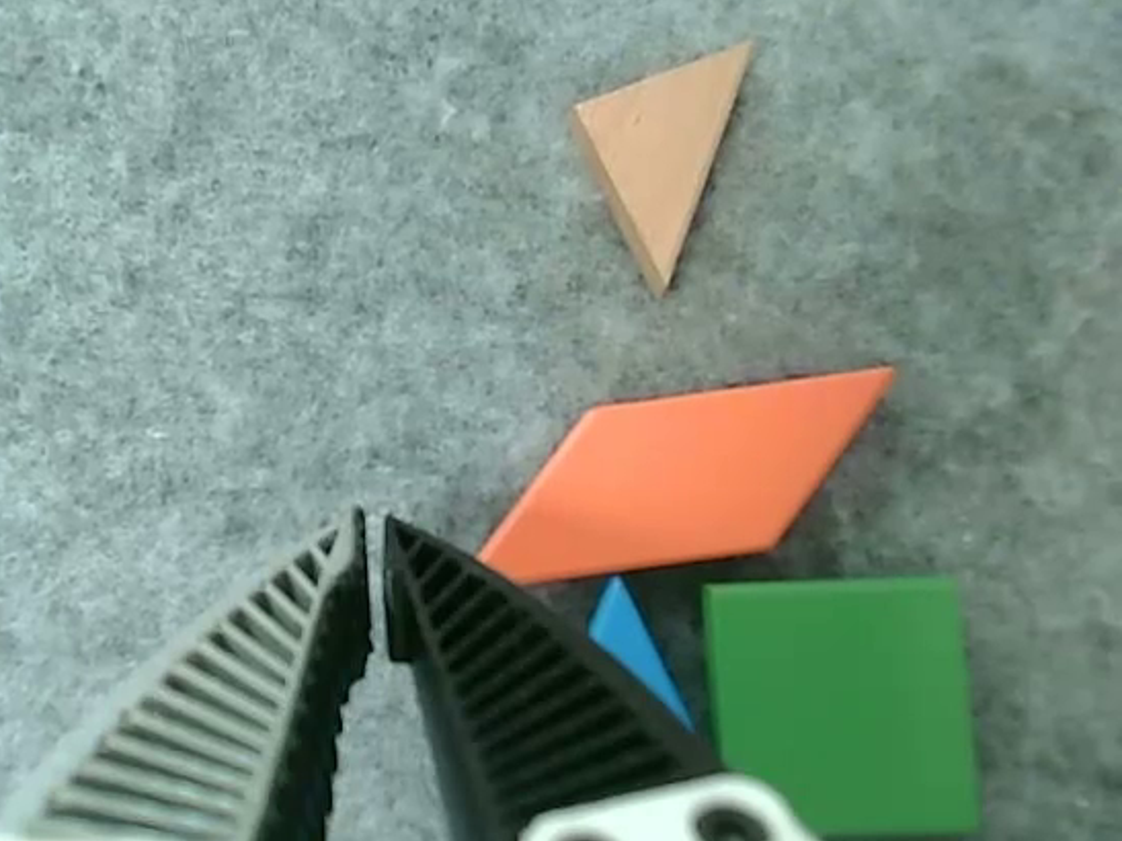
Seen from the wrist camera, is moving the green square toward the small blue triangle at (618, 628) a move to the right or to the left?
left
The green square is fixed in place; which horizontal direction should the small tan triangle at (651, 134) be shifted to reach it?
right
Toward the small blue triangle at (618, 628), does the orange parallelogram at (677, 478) need to move up or down in the image?
down
The green square narrower than 0.6 inches? Reply YES or NO.
NO
Vertically in the image, from the green square to the orange parallelogram: up or down?
up
relative to the orange parallelogram, is the small tan triangle at (651, 134) down or up in the photo
up
